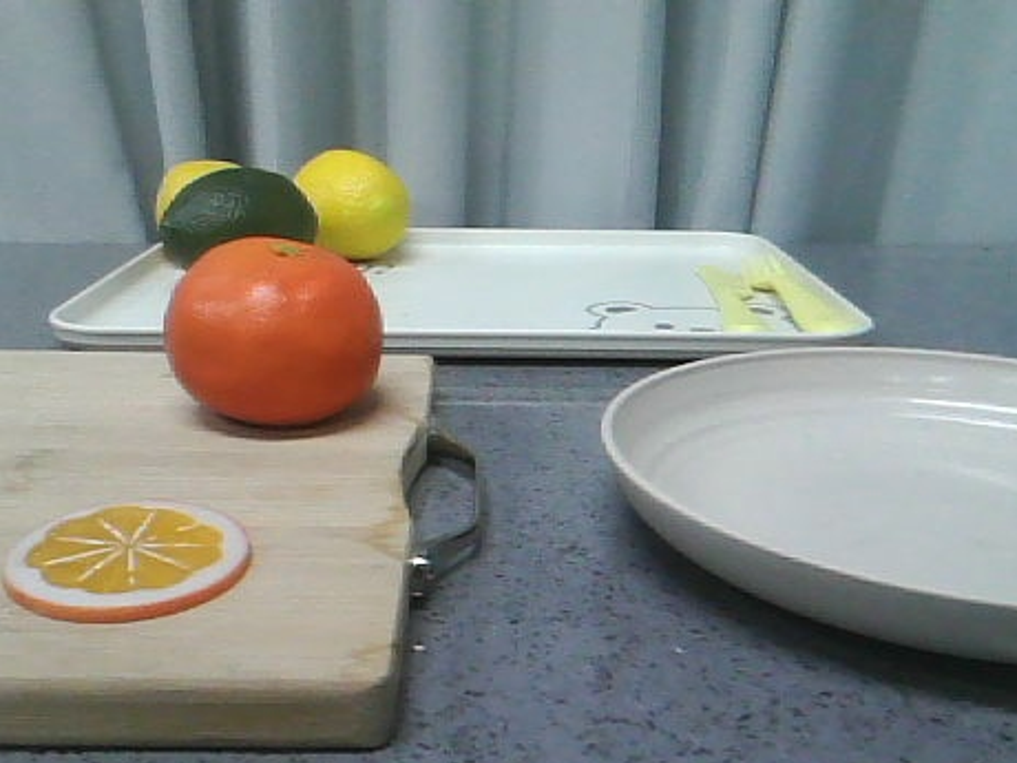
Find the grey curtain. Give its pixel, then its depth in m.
(805, 124), 0.735 m
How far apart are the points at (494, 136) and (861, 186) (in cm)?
27.3
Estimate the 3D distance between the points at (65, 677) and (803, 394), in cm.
28.2
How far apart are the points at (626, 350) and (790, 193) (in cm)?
35.4
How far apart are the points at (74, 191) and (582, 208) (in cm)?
34.7
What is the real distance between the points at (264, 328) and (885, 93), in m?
0.633
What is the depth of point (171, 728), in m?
0.222
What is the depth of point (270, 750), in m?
0.223
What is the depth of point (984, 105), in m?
0.763
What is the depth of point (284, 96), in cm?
73.7
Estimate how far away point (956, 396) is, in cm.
38.8
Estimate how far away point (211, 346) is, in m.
0.332
